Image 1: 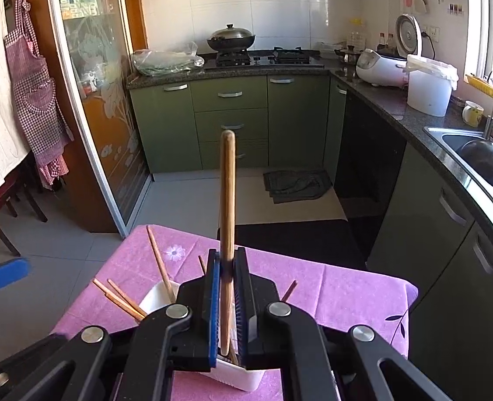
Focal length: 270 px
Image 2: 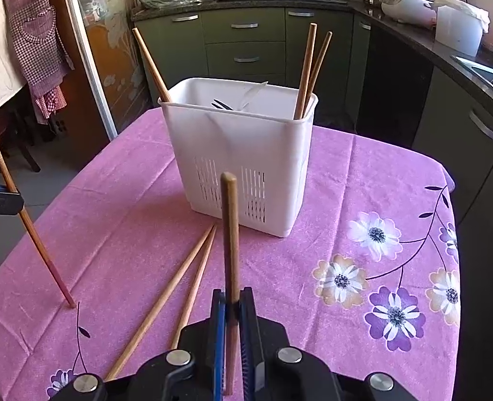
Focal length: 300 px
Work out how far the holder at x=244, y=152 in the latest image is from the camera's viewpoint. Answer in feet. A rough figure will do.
1 ft

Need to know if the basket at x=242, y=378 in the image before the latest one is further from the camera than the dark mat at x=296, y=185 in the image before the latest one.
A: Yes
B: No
B: No

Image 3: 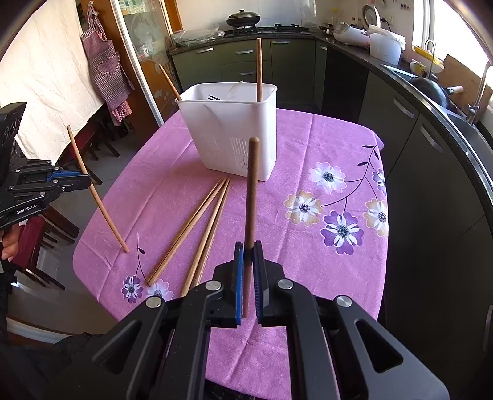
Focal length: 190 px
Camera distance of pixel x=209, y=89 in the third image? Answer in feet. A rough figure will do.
1 ft

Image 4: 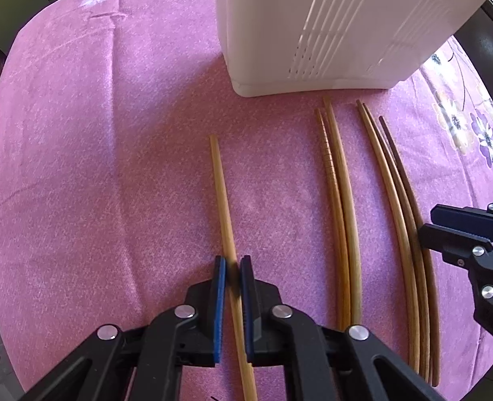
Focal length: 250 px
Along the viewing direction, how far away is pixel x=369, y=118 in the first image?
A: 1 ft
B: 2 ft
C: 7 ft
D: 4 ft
D: 4 ft

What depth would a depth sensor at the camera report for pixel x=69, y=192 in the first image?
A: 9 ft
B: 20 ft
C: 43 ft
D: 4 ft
D: 4 ft

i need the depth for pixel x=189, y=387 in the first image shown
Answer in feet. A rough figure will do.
1 ft

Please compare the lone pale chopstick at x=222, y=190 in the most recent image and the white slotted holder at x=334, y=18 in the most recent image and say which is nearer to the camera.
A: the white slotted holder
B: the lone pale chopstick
A: the white slotted holder

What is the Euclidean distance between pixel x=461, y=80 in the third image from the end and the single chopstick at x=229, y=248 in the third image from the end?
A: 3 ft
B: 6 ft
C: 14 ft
A: 3 ft

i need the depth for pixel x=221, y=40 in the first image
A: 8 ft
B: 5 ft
B: 5 ft

